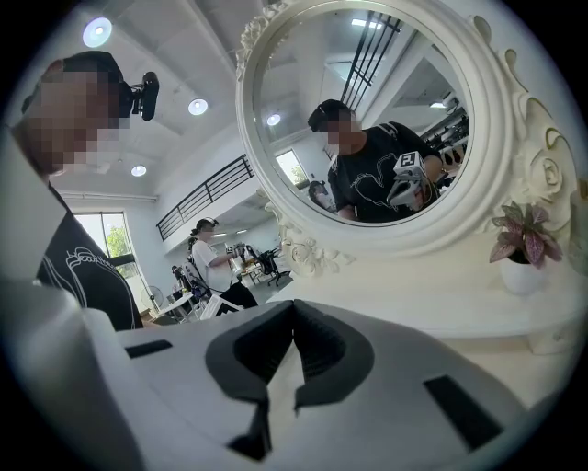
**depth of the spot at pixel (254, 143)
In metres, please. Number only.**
0.35

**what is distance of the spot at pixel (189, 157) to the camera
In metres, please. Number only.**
3.85

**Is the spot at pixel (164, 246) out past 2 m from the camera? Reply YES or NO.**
YES.

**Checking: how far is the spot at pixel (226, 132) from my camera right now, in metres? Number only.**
3.65

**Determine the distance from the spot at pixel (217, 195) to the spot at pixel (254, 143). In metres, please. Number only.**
4.48

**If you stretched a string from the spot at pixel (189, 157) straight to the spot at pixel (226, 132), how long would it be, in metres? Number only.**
1.61

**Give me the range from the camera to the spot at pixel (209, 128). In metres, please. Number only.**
3.49

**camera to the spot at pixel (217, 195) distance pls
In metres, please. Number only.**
4.05

